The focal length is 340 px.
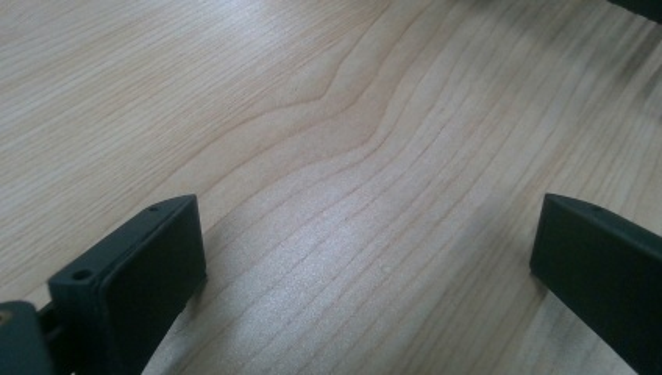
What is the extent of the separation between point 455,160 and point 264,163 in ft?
0.21

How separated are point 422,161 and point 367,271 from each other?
1.61 inches

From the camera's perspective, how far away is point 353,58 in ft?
0.43

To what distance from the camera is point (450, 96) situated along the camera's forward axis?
12.4cm

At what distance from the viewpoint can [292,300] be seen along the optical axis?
0.09 m

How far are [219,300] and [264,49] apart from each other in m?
0.10

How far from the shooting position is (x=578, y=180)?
10.9 centimetres

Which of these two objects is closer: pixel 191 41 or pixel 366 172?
pixel 366 172

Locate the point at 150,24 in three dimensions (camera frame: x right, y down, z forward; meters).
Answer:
(-0.075, -0.068, 0.140)

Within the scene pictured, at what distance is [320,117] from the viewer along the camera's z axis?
0.390 ft

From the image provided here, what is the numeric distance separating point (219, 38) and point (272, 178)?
70 mm

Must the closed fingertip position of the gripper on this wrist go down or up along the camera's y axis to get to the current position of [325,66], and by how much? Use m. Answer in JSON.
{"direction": "up", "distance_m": 0.053}

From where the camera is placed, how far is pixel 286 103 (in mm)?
122

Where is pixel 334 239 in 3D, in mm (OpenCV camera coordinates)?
(1, 16, 99)

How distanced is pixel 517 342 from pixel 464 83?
88mm

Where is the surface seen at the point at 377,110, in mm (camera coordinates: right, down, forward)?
(17, -27, 121)

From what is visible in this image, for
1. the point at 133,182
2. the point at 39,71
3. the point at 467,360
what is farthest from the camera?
the point at 39,71

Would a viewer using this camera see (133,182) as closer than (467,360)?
No

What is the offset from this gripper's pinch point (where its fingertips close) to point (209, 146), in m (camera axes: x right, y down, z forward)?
(-0.051, -0.020, 0.001)

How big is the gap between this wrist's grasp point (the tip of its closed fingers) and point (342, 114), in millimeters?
34

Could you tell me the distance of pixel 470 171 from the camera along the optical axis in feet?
0.36

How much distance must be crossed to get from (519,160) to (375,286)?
0.07 m

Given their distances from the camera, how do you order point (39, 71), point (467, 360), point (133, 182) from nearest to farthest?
point (467, 360) → point (133, 182) → point (39, 71)

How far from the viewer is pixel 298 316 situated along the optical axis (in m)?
0.09

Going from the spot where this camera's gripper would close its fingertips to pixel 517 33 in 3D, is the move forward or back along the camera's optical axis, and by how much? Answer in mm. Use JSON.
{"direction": "forward", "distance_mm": 26}

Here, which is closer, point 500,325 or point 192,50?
point 500,325

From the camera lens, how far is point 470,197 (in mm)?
106
